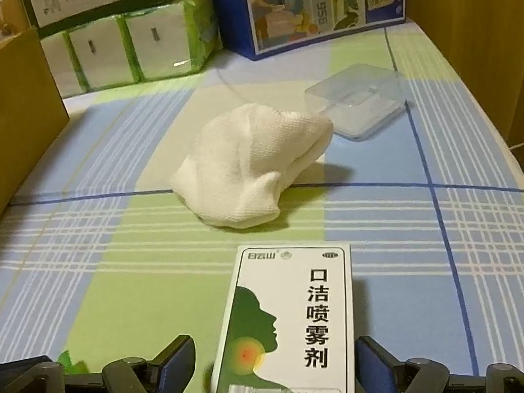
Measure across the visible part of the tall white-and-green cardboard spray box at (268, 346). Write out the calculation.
Real span ≈ 4.8 cm
Opposite edges: (218, 347), (354, 345)
Span in the image = √((354 - 218)² + (347 - 345)²) = 136 px
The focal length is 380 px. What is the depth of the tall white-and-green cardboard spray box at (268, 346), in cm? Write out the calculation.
Distance = focal length · real span / span in the image = 380 · 4.8 / 136 = 13.4 cm
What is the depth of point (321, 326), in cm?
13.3
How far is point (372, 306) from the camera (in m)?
0.194
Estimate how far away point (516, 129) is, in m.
0.671
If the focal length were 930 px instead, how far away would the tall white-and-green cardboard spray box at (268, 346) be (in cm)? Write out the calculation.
Distance = focal length · real span / span in the image = 930 · 4.8 / 136 = 32.8 cm
